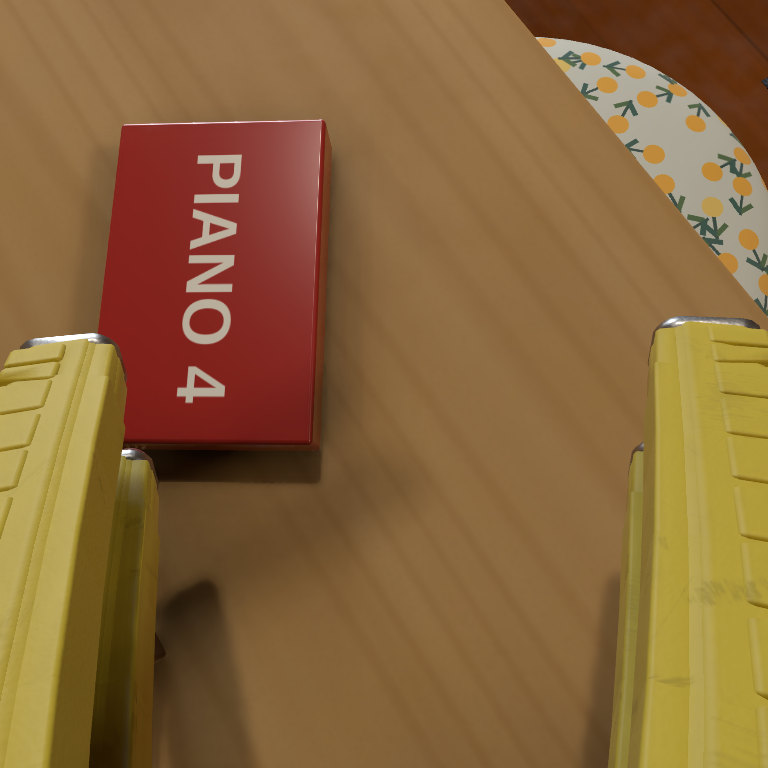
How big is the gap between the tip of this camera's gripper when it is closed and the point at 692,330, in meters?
0.064

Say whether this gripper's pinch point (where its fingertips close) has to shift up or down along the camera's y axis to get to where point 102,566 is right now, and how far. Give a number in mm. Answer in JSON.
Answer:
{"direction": "down", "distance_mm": 20}

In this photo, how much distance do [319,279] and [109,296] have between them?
0.220 ft

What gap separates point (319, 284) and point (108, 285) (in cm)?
6.8

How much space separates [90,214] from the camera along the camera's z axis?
239 millimetres

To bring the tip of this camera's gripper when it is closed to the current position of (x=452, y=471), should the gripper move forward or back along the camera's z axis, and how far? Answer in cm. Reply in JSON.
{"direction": "forward", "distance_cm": 6.4}

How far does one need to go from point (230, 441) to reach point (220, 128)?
4.16 inches

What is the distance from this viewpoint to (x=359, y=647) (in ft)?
0.658

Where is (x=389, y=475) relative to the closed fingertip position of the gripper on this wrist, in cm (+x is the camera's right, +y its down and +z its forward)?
(0.2, 2.2, 6.5)

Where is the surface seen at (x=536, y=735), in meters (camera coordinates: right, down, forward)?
(0.044, 0.101, 0.192)

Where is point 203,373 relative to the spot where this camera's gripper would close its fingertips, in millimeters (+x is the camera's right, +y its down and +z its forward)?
(-55, -10, 58)

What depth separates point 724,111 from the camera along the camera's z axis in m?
0.994

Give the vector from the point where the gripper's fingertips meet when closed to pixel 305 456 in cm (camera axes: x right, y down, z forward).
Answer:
(-2.5, 1.6, 6.8)

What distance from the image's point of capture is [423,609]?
0.662ft

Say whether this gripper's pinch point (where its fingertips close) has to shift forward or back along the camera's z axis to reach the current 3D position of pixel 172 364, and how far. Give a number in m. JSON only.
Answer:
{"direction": "forward", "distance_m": 0.059}

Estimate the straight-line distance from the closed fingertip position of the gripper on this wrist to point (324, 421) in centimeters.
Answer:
7.3

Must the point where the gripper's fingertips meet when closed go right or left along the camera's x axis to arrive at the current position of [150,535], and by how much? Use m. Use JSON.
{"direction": "left", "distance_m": 0.048}

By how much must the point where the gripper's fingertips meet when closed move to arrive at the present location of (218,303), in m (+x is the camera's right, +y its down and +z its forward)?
(-0.052, -0.032, 0.063)

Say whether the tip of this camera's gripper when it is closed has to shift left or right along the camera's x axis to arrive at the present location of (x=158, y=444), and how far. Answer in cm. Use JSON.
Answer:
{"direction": "left", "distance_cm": 6.9}

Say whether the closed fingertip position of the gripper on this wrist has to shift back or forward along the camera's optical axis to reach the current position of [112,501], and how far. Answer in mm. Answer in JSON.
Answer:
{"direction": "back", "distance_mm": 36}
